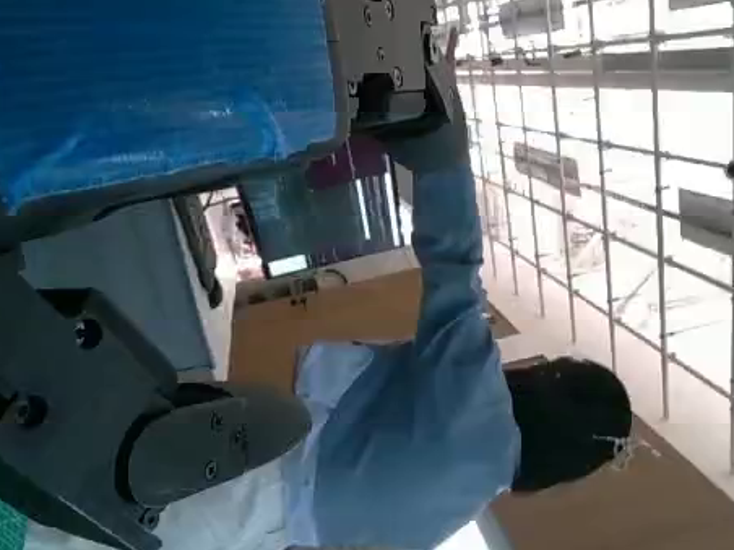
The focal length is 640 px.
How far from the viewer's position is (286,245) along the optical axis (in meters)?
1.404

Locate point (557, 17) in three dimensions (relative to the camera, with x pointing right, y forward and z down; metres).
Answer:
(1.054, 3.525, -1.428)

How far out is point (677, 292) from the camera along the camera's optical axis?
3113 millimetres

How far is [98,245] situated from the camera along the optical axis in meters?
1.028

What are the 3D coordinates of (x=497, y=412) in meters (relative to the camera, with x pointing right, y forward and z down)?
(0.169, 0.832, 0.179)

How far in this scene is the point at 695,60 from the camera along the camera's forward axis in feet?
8.661

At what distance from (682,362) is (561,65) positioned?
173.3 cm

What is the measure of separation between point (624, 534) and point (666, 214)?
1517 mm

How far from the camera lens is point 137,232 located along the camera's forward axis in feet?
3.466

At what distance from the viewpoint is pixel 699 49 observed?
8.545 ft

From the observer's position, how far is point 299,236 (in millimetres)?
1397

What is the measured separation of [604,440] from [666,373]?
8.592 ft

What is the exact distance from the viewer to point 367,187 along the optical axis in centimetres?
136.6

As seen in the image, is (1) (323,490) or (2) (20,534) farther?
(1) (323,490)

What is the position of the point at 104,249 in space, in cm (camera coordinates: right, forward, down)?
(-43.1, 103.3, -4.3)

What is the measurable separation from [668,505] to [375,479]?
1.934 metres

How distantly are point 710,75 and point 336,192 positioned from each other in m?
1.987

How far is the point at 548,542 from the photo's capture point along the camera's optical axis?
225.8cm

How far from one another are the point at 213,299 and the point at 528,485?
72.8 cm
